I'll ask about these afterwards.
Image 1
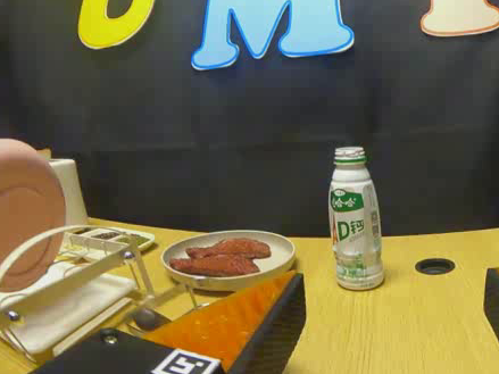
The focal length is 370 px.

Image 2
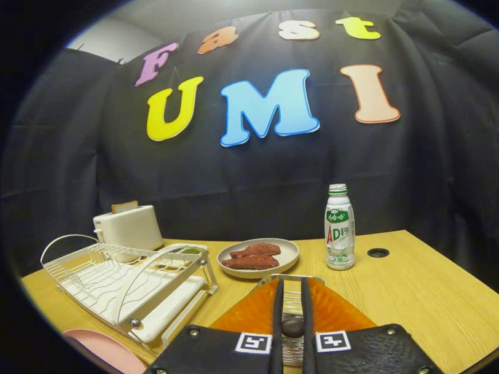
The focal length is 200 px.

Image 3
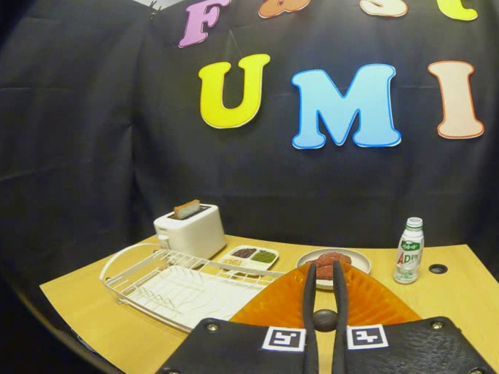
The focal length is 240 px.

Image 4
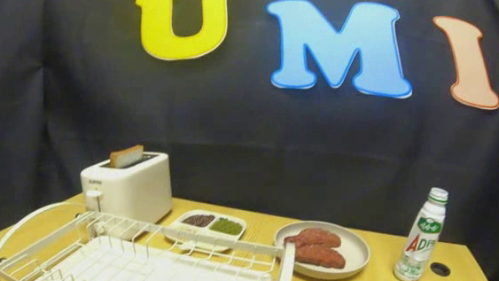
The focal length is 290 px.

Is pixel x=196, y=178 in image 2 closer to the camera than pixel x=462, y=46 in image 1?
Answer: no
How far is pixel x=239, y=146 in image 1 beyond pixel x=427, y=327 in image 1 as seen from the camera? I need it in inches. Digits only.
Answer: 16.0
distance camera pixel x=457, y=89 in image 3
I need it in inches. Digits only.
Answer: 18.2
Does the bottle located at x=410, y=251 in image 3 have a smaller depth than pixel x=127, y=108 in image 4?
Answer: yes
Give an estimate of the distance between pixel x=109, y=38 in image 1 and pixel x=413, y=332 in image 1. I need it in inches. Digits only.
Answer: 35.6
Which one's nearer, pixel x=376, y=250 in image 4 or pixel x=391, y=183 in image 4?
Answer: pixel x=376, y=250 in image 4
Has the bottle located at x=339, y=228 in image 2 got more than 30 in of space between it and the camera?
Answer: no
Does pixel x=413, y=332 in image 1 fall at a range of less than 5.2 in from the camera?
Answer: no
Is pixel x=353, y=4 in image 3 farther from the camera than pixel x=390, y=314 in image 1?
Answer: yes
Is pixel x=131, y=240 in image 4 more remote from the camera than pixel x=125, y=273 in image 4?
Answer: yes
